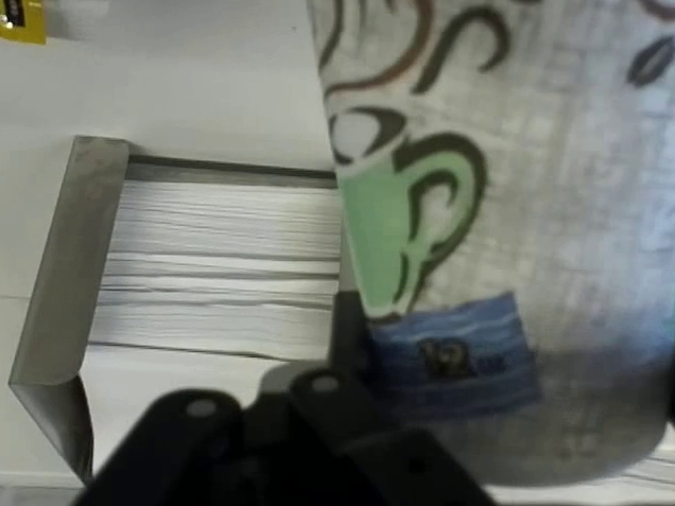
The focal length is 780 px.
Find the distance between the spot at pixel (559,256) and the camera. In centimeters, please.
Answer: 11 centimeters.
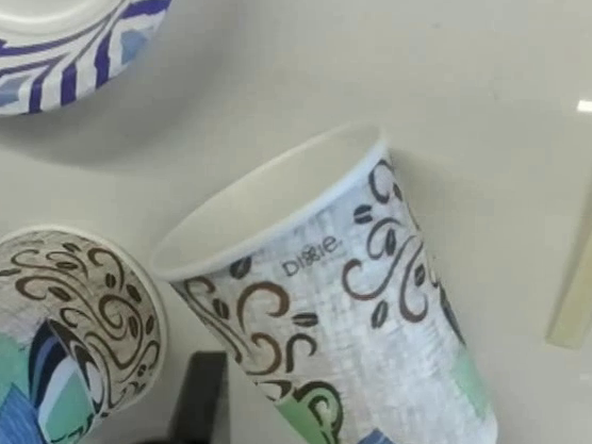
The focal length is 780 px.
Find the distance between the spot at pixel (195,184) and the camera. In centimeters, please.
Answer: 30 centimeters.
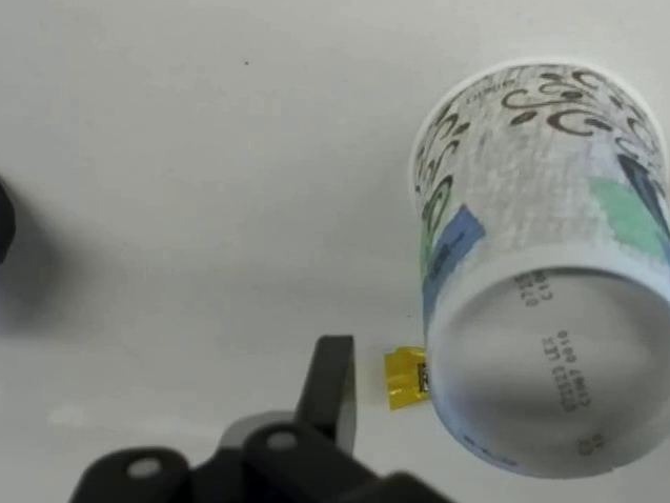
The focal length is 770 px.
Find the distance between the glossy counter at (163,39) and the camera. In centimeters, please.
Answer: 26 centimeters.
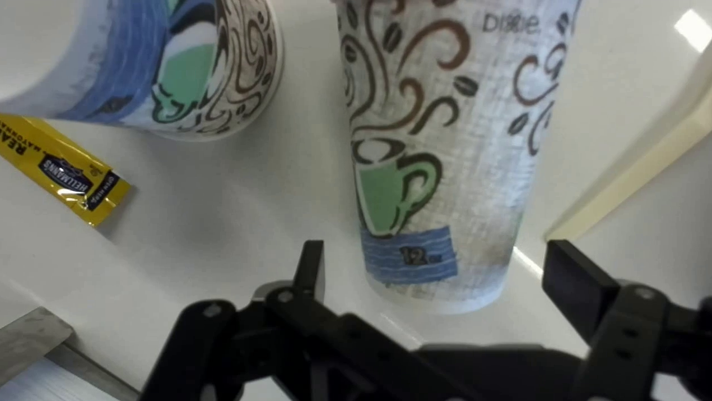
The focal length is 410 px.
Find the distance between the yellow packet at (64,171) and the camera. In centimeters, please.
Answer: 20 centimeters.
